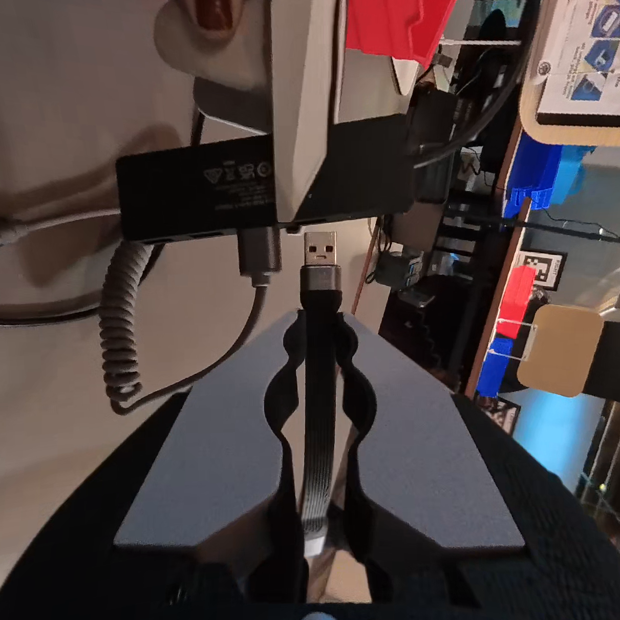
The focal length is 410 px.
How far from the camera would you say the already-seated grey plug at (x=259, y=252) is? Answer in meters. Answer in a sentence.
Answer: The photo places the already-seated grey plug at (x=259, y=252) at a depth of 0.154 meters.
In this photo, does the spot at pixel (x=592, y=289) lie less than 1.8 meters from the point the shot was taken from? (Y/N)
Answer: N
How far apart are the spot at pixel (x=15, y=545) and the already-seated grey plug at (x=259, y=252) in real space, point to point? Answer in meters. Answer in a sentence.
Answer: In the real scene, the spot at pixel (x=15, y=545) and the already-seated grey plug at (x=259, y=252) are separated by 0.218 meters, point to point.
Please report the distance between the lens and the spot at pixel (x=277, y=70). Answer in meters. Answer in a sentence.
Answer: Along the camera's viewing axis, the spot at pixel (x=277, y=70) is 0.135 meters out.
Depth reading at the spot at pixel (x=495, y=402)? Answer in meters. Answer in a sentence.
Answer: Along the camera's viewing axis, the spot at pixel (x=495, y=402) is 2.536 meters out.
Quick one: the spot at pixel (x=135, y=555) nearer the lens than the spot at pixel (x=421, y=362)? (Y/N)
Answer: Y
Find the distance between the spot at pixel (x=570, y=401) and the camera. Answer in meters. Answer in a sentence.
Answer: The distance from the camera to the spot at pixel (x=570, y=401) is 3.425 meters.
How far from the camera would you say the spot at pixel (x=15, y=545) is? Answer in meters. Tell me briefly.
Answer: The depth of the spot at pixel (x=15, y=545) is 0.220 meters.
